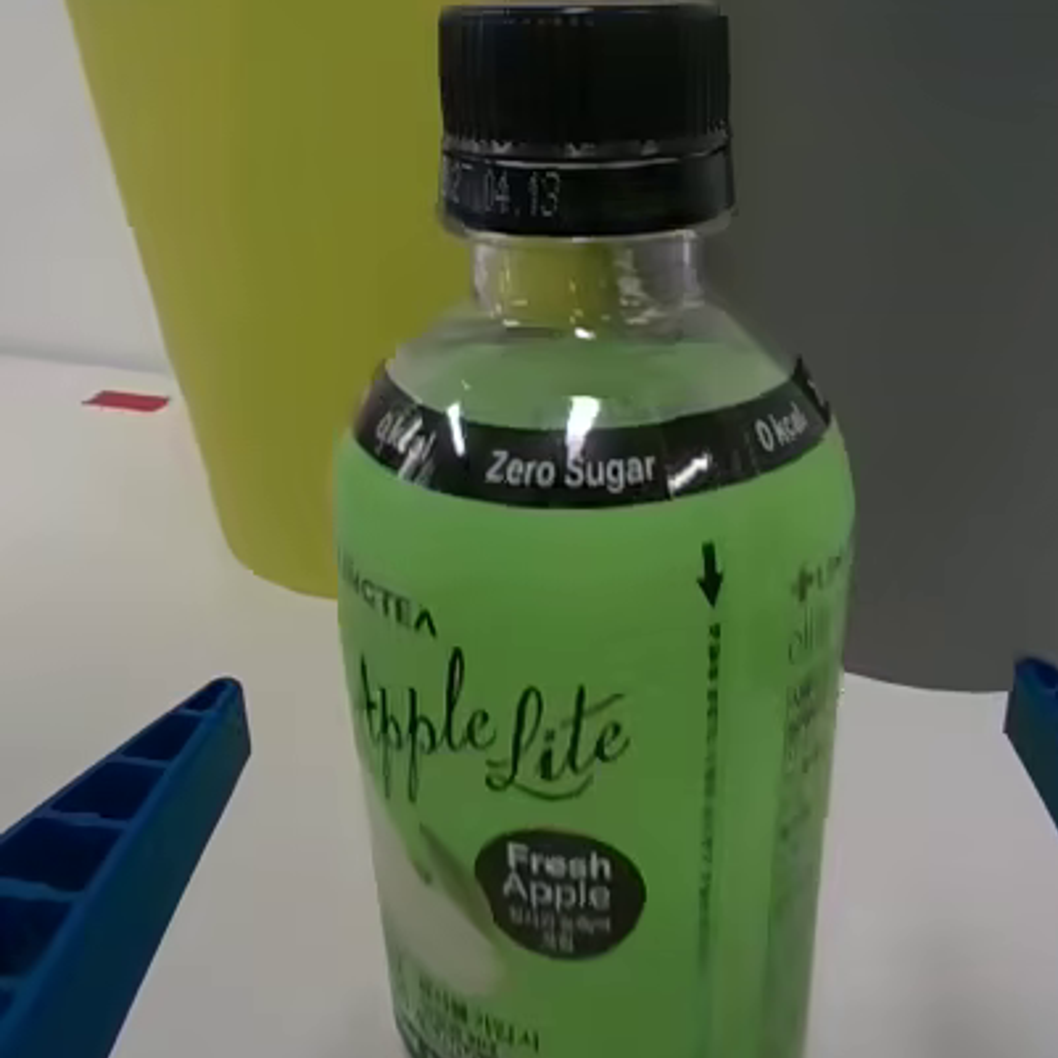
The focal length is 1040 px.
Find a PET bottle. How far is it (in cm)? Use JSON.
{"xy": [594, 713], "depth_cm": 10.3}
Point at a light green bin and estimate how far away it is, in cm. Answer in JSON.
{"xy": [315, 251], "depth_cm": 31.0}
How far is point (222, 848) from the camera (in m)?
0.27
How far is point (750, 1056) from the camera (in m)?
0.14
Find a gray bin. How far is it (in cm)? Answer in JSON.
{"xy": [1017, 288], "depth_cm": 26.1}
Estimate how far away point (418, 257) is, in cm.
31.4
